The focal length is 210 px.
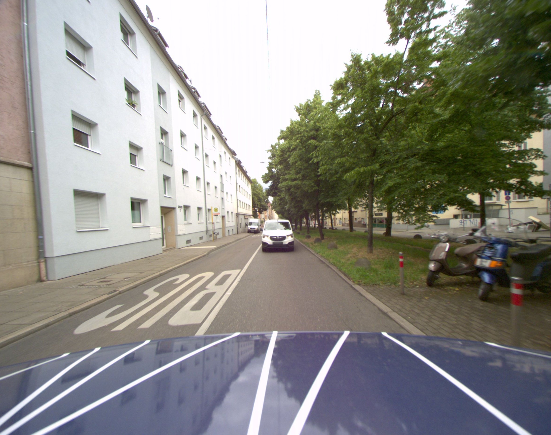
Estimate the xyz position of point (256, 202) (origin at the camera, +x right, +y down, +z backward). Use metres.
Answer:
(-5.32, -4.14, -58.19)

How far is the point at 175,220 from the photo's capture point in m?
14.4

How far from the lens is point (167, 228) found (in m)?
14.1

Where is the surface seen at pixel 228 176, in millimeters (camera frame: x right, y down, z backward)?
(-6873, -5830, -31006)

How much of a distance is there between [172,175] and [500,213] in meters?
35.3

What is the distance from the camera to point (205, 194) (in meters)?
20.5

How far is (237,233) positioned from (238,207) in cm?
429

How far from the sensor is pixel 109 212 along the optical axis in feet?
28.5

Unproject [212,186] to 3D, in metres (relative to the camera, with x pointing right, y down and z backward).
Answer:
(-6.82, -3.31, -22.99)

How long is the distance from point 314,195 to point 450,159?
32.1 ft

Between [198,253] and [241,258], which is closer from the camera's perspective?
[241,258]

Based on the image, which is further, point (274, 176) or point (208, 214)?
point (274, 176)

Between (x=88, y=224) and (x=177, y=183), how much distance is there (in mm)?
7341

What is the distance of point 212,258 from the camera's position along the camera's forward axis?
38.0ft

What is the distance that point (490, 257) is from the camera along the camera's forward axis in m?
3.67

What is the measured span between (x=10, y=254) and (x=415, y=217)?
11.5 meters

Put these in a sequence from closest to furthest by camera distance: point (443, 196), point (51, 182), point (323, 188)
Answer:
point (443, 196)
point (51, 182)
point (323, 188)

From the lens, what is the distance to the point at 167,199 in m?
13.4

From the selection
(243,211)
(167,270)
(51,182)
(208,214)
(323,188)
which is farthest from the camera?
(243,211)

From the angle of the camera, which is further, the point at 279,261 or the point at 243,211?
the point at 243,211

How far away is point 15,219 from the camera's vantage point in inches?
232

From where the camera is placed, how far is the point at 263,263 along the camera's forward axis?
29.2 ft

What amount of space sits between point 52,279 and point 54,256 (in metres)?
0.71
